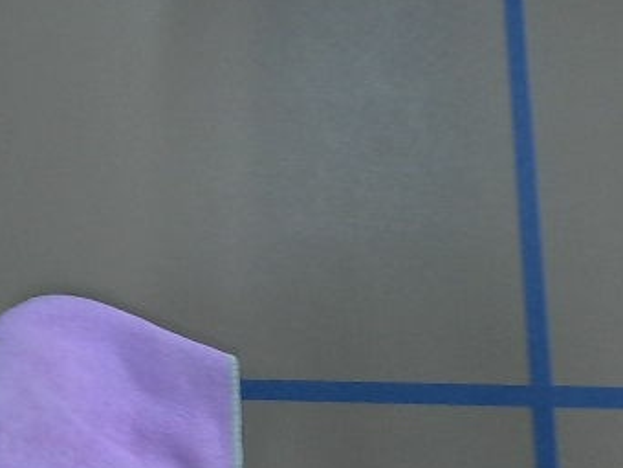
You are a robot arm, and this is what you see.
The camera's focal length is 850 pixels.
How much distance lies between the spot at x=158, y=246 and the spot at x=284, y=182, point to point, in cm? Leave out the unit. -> 7.4
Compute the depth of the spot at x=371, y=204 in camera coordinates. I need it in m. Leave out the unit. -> 0.439
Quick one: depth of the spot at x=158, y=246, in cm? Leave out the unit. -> 43.6
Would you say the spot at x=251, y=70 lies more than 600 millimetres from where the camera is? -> No
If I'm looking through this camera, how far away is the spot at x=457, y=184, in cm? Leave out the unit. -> 44.1
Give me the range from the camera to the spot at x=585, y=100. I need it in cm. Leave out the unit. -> 45.4
